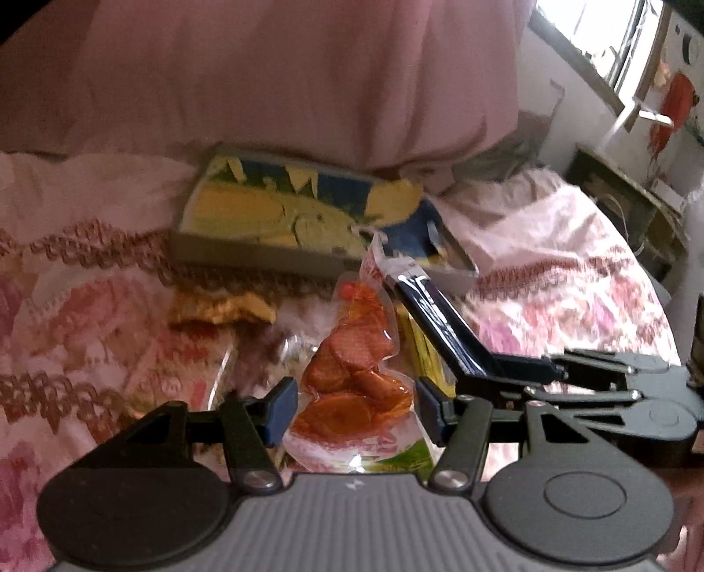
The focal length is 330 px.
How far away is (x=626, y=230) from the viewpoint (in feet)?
2.34

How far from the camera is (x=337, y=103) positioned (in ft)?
1.66

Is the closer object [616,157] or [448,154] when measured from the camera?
[448,154]

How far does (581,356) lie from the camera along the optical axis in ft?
0.61

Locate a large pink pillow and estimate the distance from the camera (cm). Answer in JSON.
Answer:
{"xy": [286, 88], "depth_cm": 47.9}

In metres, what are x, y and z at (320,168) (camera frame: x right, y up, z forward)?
(-0.057, 0.221, 0.496)

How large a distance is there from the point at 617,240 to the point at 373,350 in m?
0.72

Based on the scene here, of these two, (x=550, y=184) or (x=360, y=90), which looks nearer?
(x=360, y=90)

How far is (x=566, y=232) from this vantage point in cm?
56.1

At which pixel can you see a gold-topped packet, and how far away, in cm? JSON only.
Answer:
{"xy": [220, 308], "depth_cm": 25.6}

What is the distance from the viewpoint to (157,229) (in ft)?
0.96

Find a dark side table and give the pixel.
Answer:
(629, 198)

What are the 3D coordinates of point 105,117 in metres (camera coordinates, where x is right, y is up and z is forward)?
(-0.450, 0.337, 0.380)

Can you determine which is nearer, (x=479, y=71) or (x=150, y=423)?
(x=150, y=423)

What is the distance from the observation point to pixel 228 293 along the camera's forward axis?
0.30 meters

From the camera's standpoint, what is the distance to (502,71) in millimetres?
471

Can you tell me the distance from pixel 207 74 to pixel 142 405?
0.55m

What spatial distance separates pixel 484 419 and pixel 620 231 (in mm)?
1017

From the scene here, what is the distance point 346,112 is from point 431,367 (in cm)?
46.8

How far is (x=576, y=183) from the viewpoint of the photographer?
945mm

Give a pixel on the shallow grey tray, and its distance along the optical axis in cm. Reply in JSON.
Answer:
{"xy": [264, 260], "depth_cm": 30.0}
